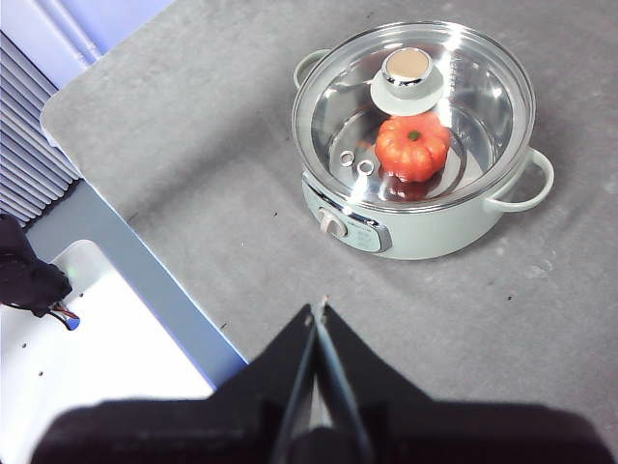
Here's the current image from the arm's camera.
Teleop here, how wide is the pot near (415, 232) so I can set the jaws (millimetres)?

229mm.

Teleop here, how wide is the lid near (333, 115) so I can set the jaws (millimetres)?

240mm.

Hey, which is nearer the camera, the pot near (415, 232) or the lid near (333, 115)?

The pot.

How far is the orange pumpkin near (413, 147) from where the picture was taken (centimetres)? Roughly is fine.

47cm.

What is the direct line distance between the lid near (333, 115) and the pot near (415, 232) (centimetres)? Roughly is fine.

19cm.

